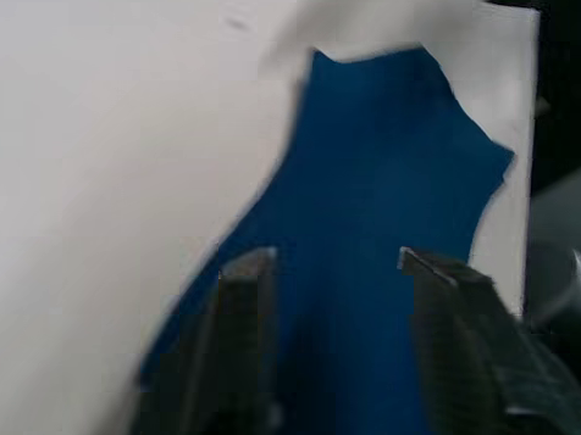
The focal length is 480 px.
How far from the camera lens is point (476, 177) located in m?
0.22

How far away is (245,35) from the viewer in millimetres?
218

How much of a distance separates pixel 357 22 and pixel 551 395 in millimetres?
229

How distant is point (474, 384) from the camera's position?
2.56 inches

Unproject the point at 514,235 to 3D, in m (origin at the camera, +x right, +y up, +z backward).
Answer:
(0.099, -0.008, -0.213)

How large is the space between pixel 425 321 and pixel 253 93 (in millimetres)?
141

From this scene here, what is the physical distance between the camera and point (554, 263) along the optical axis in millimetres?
391

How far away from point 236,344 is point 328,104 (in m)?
0.16

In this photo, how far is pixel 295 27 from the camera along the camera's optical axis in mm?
233

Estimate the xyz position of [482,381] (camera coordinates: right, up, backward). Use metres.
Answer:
(0.025, -0.022, -0.063)

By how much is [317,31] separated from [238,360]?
206 mm

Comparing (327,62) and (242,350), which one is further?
(327,62)

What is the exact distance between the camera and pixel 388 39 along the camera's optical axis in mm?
253

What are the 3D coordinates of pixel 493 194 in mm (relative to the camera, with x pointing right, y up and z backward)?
(94, 11, -223)

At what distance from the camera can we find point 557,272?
1.268 ft

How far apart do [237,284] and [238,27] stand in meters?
0.17

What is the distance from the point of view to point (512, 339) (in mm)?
66

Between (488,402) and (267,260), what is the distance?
1.77 inches

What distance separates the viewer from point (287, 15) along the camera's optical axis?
0.773 feet
